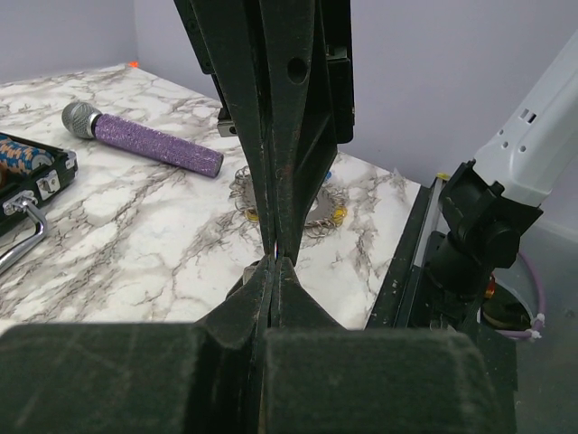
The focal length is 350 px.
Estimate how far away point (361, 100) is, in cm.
67.0
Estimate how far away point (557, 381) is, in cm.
35.8
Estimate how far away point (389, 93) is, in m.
0.642
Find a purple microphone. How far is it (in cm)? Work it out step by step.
Position in the image: (83, 119)
Opposite edges: (62, 112), (219, 170)
Size in the image = √((219 - 62)² + (170 - 112)²) = 167 px
True size ≈ 23.6 cm
Depth = focal length · true size / size in the image = 350 · 23.6 / 167 = 49.5 cm
